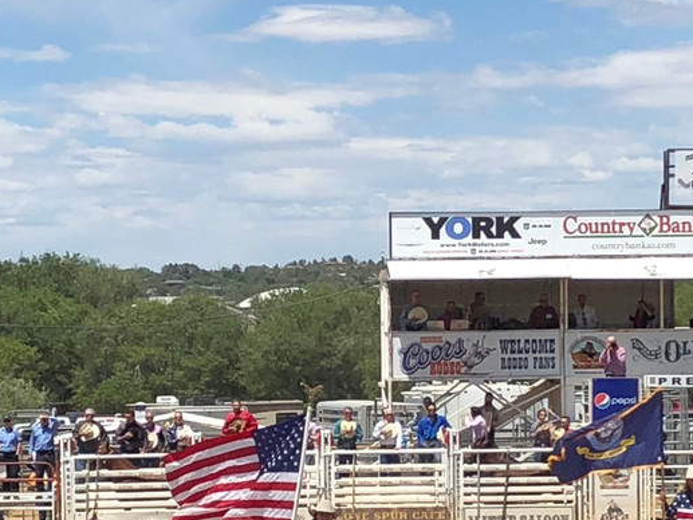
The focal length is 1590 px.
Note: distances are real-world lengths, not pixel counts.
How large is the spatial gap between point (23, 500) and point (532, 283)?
13.5 metres

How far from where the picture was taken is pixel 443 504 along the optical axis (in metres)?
24.9

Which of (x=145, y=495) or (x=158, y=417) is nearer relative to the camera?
(x=145, y=495)

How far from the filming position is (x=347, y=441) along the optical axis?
26947mm

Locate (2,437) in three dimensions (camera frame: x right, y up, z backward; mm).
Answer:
(-6114, -3155, -28430)

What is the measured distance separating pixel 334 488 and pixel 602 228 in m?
10.5

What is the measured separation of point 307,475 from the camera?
25172mm

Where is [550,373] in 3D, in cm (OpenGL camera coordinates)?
(414, -230, -3219)

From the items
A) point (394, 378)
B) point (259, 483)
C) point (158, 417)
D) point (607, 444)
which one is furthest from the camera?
point (158, 417)

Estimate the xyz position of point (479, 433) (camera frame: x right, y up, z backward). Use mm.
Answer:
(2295, -3001, -27410)

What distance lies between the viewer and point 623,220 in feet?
107

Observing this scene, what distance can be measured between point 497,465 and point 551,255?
8.90 metres

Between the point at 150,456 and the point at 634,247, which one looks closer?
the point at 150,456

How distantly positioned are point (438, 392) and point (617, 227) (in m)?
15.8

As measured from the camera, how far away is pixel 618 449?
19.2 metres

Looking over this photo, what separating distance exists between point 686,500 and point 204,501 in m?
4.61

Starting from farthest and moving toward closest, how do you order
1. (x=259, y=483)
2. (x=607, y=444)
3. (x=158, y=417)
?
(x=158, y=417)
(x=607, y=444)
(x=259, y=483)

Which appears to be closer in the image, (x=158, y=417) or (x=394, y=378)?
(x=394, y=378)

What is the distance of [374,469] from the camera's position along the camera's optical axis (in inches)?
975

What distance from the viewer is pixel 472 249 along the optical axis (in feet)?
108

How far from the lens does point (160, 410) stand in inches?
1829

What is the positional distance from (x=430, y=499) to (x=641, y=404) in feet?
21.8

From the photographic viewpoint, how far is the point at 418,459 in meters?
25.7
